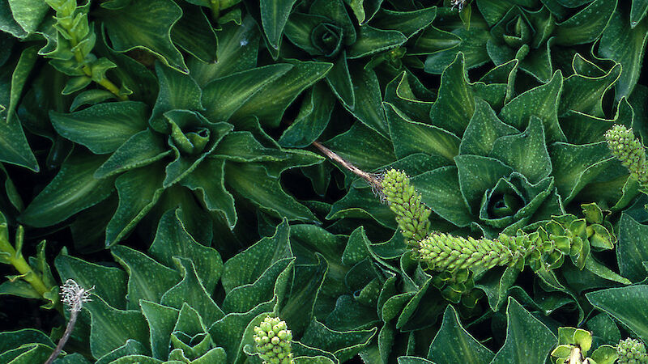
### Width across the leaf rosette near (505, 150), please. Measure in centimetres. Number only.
21

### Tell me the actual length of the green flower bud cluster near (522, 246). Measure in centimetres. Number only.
15

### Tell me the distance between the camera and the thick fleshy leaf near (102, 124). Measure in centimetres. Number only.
94

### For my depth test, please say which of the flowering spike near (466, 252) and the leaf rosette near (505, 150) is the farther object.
leaf rosette

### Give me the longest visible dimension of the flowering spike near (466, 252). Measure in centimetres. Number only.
8

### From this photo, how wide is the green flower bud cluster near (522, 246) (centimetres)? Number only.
3

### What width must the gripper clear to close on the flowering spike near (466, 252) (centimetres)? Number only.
2

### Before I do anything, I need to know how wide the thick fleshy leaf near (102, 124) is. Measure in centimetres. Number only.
4

